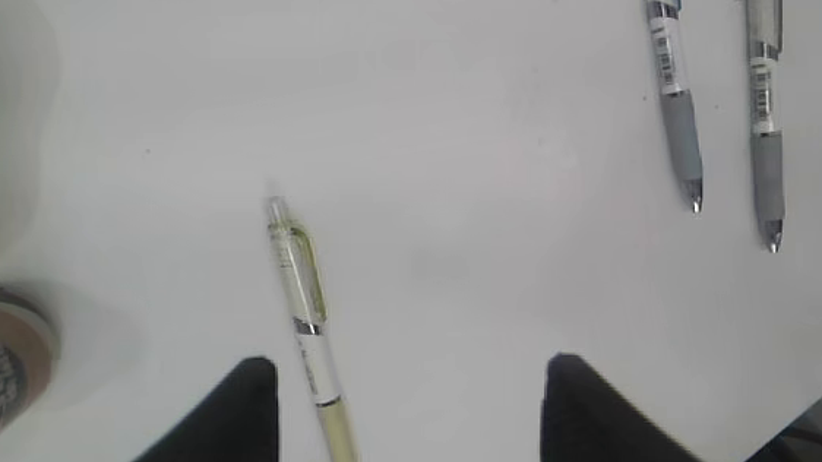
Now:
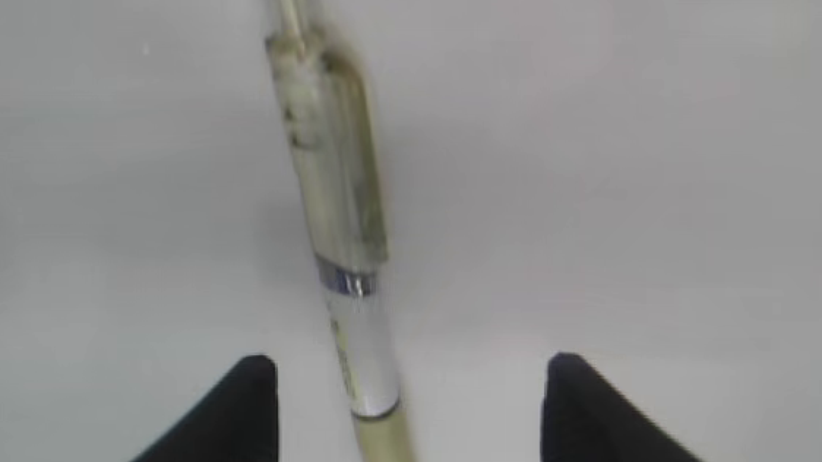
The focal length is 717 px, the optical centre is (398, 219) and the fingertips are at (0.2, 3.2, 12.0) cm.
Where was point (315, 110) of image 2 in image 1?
[289, 250]
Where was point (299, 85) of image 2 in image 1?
[282, 240]
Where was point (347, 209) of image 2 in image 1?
[306, 295]
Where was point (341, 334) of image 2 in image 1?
[307, 356]
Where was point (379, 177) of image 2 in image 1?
[319, 281]
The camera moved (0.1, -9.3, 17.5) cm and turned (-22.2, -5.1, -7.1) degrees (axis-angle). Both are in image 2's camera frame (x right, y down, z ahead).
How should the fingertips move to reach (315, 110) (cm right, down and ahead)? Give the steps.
In image 1: (289, 250)
Lens distortion: small
With the camera's turn undone = (289, 250) rotated by (22.2, 5.1, 7.1) degrees = (364, -47)
Parallax in y = -47 - 110 = -157 px
Pixels from centre = -47 - 219 = -266 px
Depth = (focal length * move down - pixels from centre * move ahead) / parallax = (717 * (-9.3) - (-266) * 17.5) / (-157) = (-6668.1 - (-4655)) / (-157) = -2013.1 / (-157) = 12.8 cm
Right of the camera = (x - centre x) * depth / focal length = (315 - 398) * 12.8 / 717 = -1.5 cm
Down from the camera = (y - centre y) * depth / focal length = (110 - 219) * 12.8 / 717 = -1.9 cm
Offset = (right, down, depth) - fingertips = (-1.5, -1.9, 12.8) - (0.2, 3.2, 12.0) = (-1.7, -5.1, 0.8) cm
Between the fingers? no
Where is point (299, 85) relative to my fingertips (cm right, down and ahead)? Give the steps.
In image 1: (282, 240)
Lens distortion: small
With the camera's turn undone = (282, 240) rotated by (22.2, 5.1, 7.1) degrees = (358, -59)
Parallax in y = -59 - 85 = -144 px
Pixels from centre = -59 - 219 = -278 px
Depth = (focal length * move down - pixels from centre * move ahead) / parallax = (717 * (-9.3) - (-278) * 17.5) / (-144) = (-6668.1 - (-4865)) / (-144) = -1803.1 / (-144) = 12.5 cm
Right of the camera = (x - centre x) * depth / focal length = (299 - 398) * 12.5 / 717 = -1.7 cm
Down from the camera = (y - centre y) * depth / focal length = (85 - 219) * 12.5 / 717 = -2.3 cm
Offset = (right, down, depth) - fingertips = (-1.7, -2.3, 12.5) - (0.2, 3.2, 12.0) = (-1.9, -5.5, 0.5) cm
Between the fingers? no
